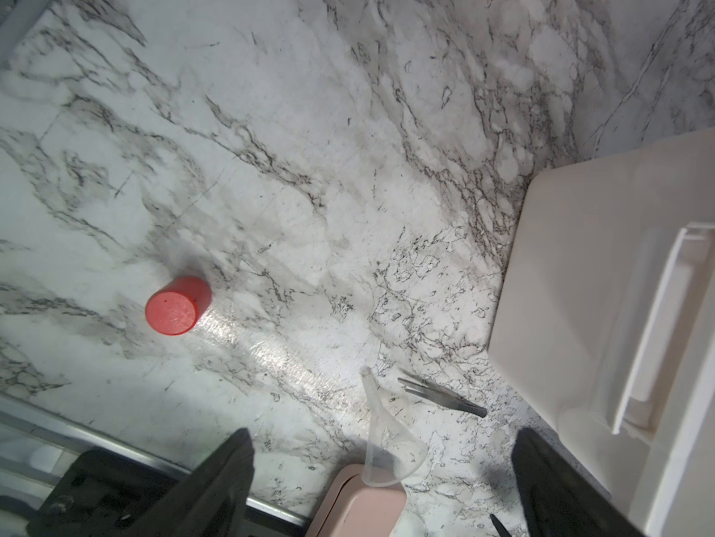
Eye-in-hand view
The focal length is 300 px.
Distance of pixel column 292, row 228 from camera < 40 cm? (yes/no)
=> Yes
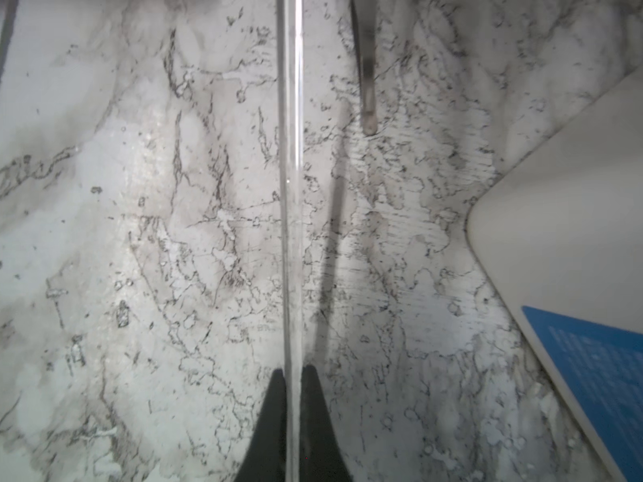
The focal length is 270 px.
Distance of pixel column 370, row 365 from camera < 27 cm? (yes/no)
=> Yes
